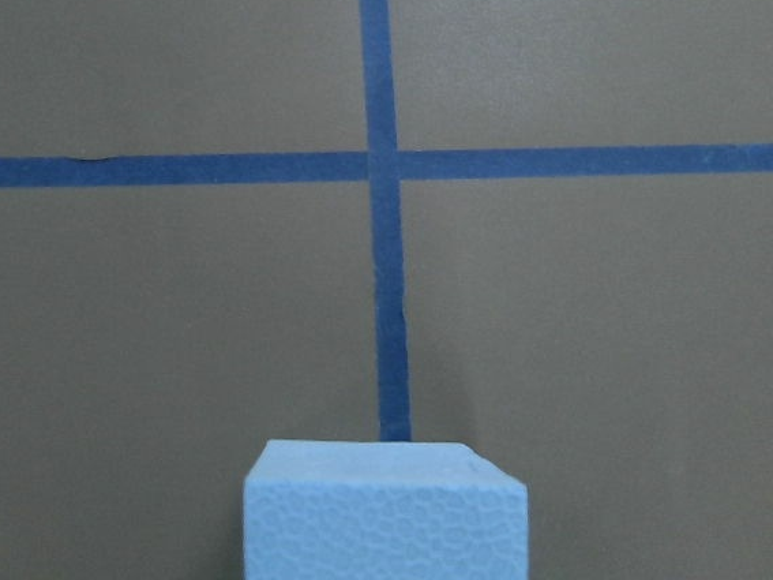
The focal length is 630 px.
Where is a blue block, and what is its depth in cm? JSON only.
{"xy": [344, 511], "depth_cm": 12.9}
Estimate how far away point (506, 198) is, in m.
0.205
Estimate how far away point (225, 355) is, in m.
0.195
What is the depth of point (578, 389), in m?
0.197
